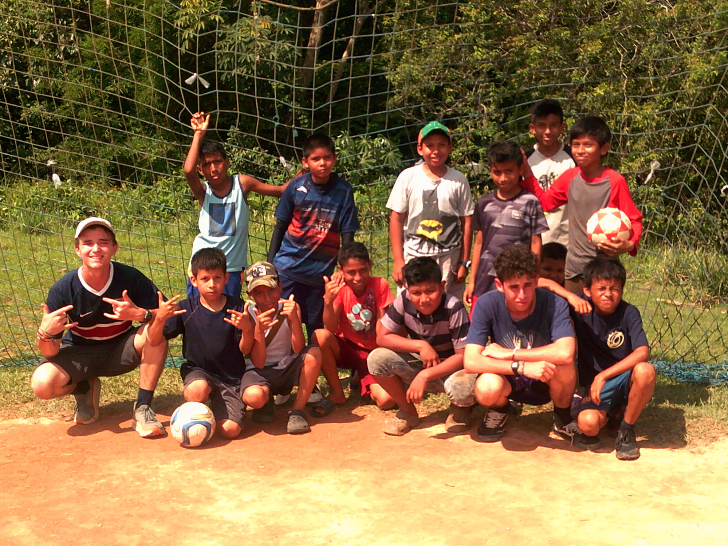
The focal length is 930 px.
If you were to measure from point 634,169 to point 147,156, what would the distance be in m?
4.00

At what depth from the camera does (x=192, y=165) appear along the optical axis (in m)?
5.61

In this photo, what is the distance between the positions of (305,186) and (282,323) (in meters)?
0.90

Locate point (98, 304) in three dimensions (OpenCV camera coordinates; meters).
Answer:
(-1.51, 0.18, 5.22)

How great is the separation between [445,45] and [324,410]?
355 cm

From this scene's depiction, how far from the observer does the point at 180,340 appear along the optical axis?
7.19m

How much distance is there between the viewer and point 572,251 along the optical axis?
17.8 ft

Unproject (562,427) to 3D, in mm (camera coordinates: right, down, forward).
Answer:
(1063, 828, 5045)

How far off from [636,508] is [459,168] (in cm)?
387

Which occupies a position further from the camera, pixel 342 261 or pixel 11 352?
pixel 11 352

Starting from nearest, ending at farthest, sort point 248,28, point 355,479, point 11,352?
point 355,479, point 11,352, point 248,28

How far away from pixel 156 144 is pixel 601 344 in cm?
568

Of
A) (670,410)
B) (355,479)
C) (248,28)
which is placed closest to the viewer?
(355,479)

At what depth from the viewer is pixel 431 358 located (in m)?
5.07

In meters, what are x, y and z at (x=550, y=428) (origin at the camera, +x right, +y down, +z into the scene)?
(1.04, 0.87, 5.24)

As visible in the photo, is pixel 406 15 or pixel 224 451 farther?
pixel 406 15

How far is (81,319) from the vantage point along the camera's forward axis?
5.20 metres

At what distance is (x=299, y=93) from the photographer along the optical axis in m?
10.6

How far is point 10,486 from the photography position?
4.44 metres

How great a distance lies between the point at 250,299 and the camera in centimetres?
639

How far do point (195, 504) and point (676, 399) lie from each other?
298 centimetres

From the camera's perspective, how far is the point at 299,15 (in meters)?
12.1

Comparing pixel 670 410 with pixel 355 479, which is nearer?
pixel 355 479
